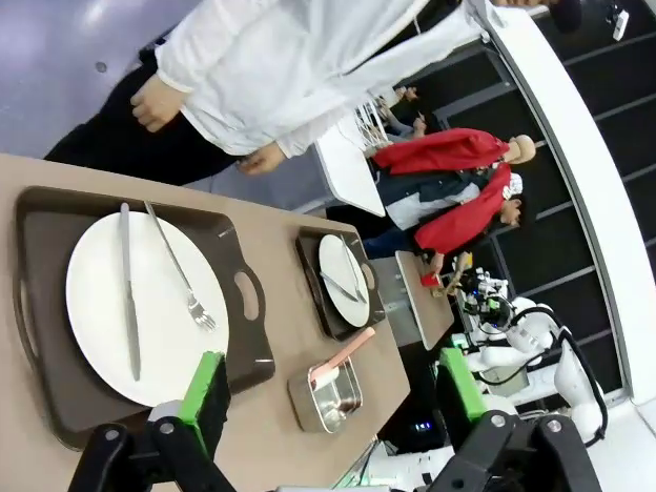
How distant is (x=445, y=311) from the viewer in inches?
101.09

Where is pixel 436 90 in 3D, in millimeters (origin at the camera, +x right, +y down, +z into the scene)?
(1316, -1885, 4259)

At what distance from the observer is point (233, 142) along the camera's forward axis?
755mm

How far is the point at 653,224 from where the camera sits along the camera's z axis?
2991 mm

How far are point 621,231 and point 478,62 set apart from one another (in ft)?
8.337

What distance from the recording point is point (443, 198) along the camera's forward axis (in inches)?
76.93

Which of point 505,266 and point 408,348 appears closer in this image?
point 408,348

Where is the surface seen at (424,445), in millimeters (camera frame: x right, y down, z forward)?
(670, 1380, 2352)

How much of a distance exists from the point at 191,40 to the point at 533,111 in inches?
167.73

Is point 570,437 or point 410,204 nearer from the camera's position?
point 570,437

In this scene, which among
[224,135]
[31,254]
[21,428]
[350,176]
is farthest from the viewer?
[350,176]

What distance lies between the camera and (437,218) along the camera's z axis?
1.975 m

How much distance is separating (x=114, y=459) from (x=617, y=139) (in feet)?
15.191

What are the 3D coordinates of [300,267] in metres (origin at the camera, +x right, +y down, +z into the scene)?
(-0.063, 0.048, 0.860)

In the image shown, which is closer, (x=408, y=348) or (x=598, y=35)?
(x=408, y=348)

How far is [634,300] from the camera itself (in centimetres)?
303.8

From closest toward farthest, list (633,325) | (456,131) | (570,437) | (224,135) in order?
(570,437) < (224,135) < (456,131) < (633,325)

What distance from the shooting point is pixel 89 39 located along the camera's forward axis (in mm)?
1562

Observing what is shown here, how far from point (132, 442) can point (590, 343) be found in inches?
178.79

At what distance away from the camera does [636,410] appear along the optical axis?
2.584 m

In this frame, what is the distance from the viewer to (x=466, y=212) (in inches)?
75.15

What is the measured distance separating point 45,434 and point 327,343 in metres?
0.633

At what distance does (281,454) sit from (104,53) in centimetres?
210.5
